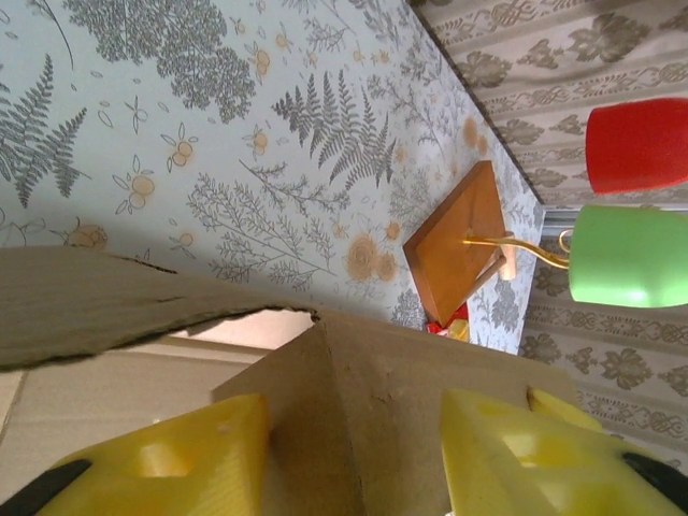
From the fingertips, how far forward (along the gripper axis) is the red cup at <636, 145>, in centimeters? About 28.5 centimetres.
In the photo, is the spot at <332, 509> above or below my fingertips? Below.
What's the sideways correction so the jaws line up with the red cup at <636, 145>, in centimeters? 23.9 centimetres to the right.
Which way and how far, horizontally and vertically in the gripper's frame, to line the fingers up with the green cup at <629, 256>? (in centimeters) 20.9 centimetres to the right, then 6.3 centimetres down.
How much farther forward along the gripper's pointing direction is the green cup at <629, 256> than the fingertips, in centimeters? About 21.2 centimetres.
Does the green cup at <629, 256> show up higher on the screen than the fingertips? Yes.
